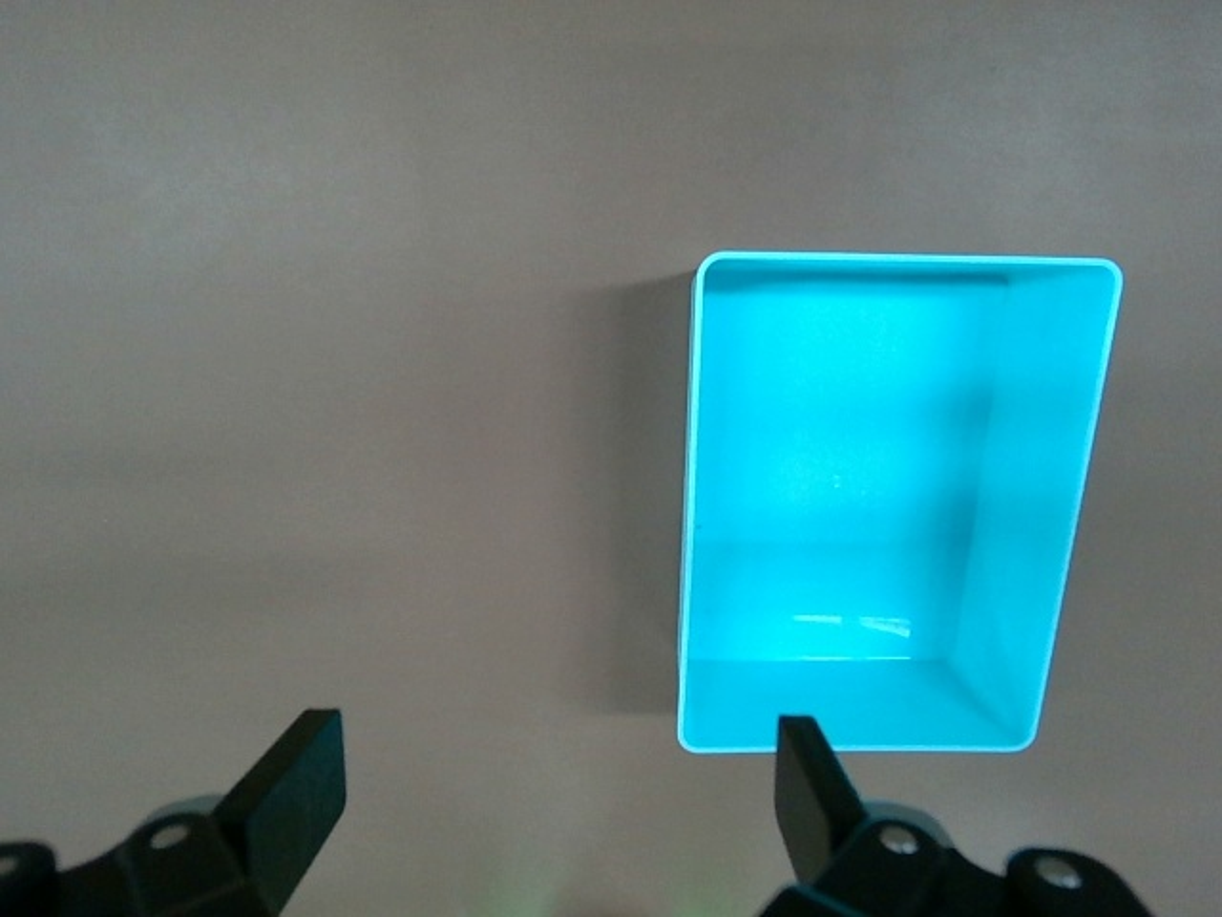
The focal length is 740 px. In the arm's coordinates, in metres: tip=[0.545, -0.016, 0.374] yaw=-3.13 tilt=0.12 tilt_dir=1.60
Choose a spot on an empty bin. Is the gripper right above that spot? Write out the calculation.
Empty bin: at (1032, 574)
Going straight down, the gripper lands at: (593, 420)
Error right in the image ≈ 0.288 m
Error up in the image ≈ -0.094 m
Image right, in the arm's axes = (cos(yaw), sin(yaw)) = (cos(-3.13), sin(-3.13)) = (-1.000, -0.012)
Image up, in the arm's axes = (-sin(yaw), cos(yaw)) = (0.012, -1.000)
Move = error right × image right + error up × image up = 0.288 × (-1.000, -0.012) + (-0.094) × (0.012, -1.000) = (-0.289, 0.091) m
Target = tip + move = (0.545, -0.016) + (-0.289, 0.091) = (0.256, 0.075) m
Distance to move = √((-0.289)² + 0.091²) = 0.303 m
Lined up (within 0.02 m)? 0.303 ≥ 0.02, so no
